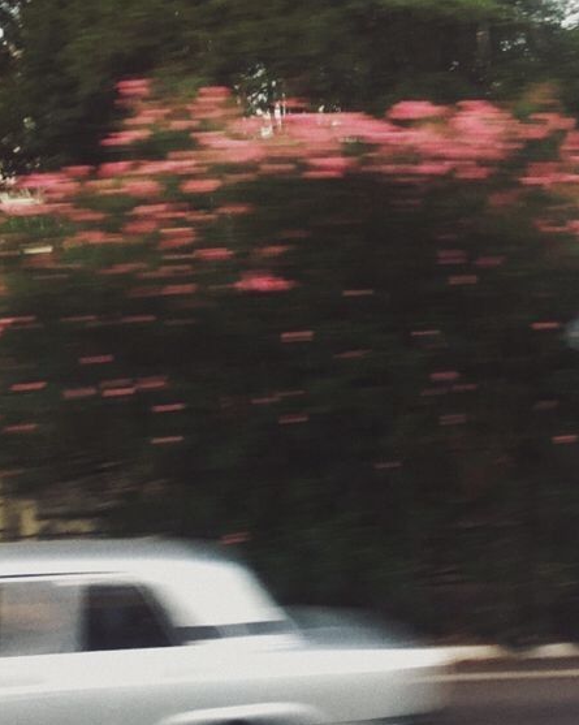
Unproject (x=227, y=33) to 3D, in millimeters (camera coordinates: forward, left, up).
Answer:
(10335, 565, 2985)

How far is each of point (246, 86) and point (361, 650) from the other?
5885 mm

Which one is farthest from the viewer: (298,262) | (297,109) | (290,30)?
(290,30)

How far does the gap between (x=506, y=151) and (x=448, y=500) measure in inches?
92.9

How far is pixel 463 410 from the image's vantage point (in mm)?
7408

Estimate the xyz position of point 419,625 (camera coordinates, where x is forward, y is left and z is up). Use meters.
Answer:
(7.78, -0.90, -1.83)

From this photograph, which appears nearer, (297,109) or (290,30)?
(297,109)

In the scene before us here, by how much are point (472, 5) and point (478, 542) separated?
5.29 meters

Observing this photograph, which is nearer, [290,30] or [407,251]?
[407,251]

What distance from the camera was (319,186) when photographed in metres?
6.99

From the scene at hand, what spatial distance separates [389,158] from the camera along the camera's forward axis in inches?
277

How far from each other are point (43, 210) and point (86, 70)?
11.8ft

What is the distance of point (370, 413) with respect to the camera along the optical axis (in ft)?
23.9

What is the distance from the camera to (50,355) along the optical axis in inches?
283

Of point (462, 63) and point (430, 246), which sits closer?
point (430, 246)

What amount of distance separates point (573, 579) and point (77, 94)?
636 centimetres

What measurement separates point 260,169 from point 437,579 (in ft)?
10.0

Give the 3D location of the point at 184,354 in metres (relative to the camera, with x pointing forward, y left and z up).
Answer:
(7.23, 0.67, 0.05)

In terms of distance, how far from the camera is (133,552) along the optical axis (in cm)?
547

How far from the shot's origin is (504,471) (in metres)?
7.66

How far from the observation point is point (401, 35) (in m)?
10.7

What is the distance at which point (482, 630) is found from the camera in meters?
8.01

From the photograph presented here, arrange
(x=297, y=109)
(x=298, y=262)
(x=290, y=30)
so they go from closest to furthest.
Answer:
(x=298, y=262) < (x=297, y=109) < (x=290, y=30)
